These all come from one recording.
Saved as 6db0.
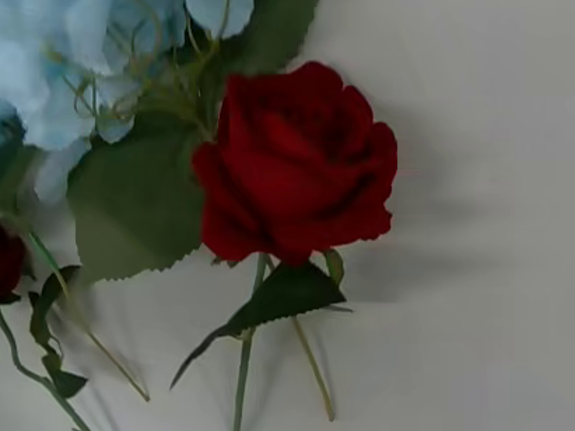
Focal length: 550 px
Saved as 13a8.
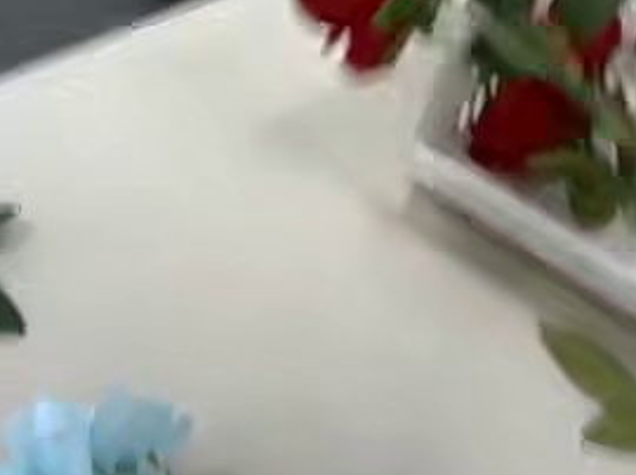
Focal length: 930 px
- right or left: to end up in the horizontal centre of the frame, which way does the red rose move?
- left
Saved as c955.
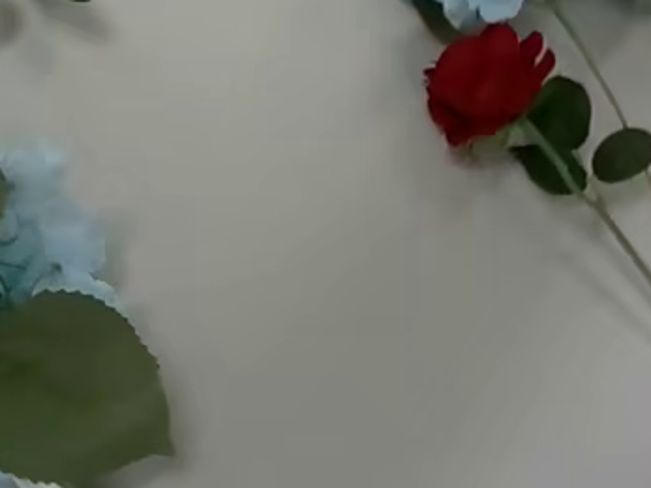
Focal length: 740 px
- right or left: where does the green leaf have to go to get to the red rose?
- right
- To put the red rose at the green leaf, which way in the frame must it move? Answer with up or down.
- down
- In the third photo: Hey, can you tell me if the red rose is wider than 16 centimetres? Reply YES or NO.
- NO
